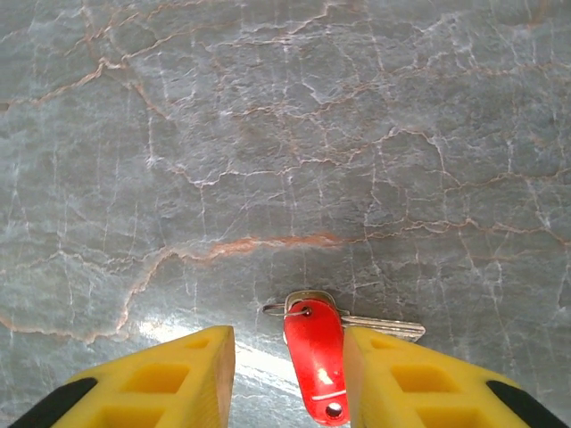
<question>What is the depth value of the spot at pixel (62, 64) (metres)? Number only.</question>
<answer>0.165</answer>
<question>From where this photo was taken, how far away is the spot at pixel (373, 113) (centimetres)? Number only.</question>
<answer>13.7</answer>
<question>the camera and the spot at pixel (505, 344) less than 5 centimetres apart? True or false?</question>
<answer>false</answer>
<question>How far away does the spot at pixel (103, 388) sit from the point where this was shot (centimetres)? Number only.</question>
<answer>6.1</answer>
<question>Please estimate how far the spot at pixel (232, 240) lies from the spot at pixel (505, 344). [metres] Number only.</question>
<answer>0.109</answer>
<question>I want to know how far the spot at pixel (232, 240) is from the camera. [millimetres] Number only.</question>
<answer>145</answer>
